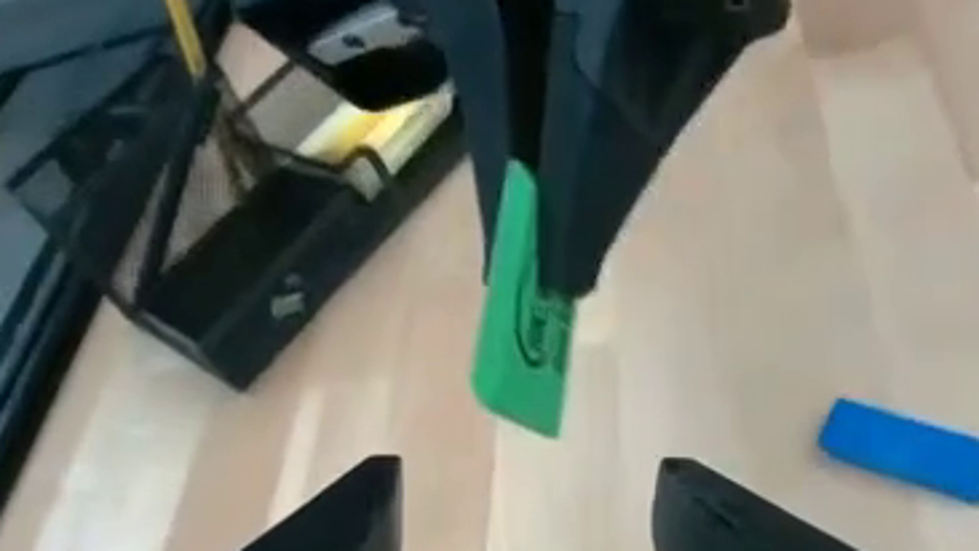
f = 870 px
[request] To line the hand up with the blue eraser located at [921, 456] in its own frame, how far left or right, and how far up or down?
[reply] The in-plane displacement from the gripper axis to the blue eraser located at [921, 456] amounts to 13.8 centimetres to the right and 6.9 centimetres down.
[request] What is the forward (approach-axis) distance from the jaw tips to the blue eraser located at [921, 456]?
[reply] The along-axis distance from the fingertips to the blue eraser located at [921, 456] works out to 14.8 centimetres.
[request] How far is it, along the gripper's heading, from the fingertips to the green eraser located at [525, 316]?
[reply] In the gripper's forward direction, the gap from the tips to the green eraser located at [525, 316] measures 5.5 centimetres.
